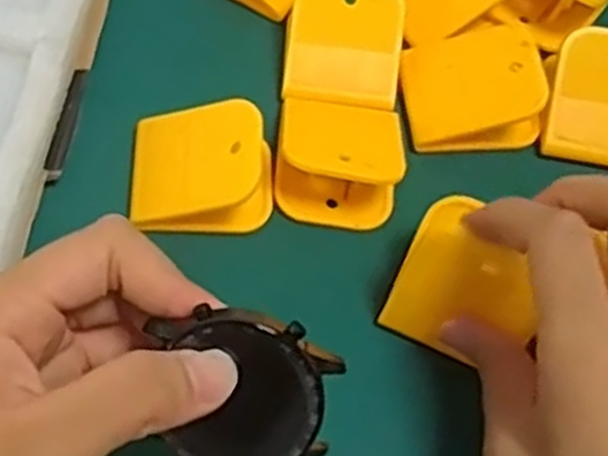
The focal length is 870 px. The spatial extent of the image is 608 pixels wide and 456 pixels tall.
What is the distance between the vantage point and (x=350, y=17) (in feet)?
1.225

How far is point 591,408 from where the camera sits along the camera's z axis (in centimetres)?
25.5

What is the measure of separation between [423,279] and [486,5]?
0.140 m

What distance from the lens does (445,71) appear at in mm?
378

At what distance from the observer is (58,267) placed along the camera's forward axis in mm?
222

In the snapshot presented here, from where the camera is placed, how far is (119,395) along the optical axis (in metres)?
0.204

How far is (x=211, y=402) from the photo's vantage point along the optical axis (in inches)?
8.64

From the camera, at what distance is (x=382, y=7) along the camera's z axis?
37.4 centimetres

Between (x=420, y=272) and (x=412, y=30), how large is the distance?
0.124 m

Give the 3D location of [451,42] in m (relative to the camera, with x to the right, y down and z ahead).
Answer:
(0.062, -0.080, 0.382)

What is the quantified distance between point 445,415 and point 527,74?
14.0 cm

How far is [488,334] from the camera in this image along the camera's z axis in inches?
11.94

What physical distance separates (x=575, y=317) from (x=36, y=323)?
0.147m

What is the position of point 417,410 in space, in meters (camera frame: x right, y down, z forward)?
(0.038, 0.063, 0.324)

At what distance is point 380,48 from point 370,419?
0.502 ft

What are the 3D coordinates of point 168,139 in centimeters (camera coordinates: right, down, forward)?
(-5.4, -3.5, 34.4)

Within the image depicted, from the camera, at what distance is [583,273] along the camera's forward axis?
26.1 cm
